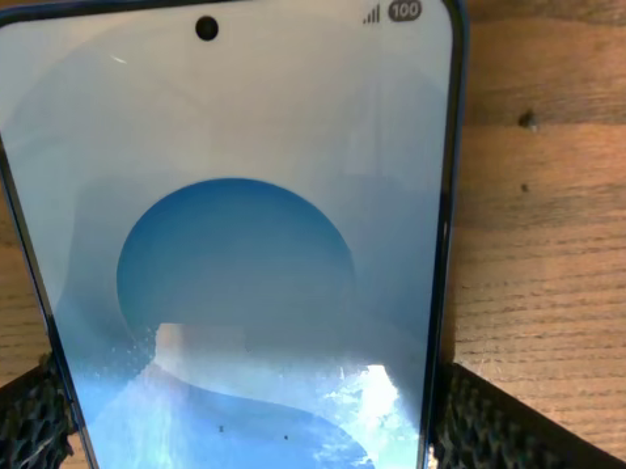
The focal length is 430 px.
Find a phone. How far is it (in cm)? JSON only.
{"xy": [221, 132], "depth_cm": 7.1}
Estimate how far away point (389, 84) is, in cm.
6.7
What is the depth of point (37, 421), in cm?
8.3
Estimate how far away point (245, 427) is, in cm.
9.2
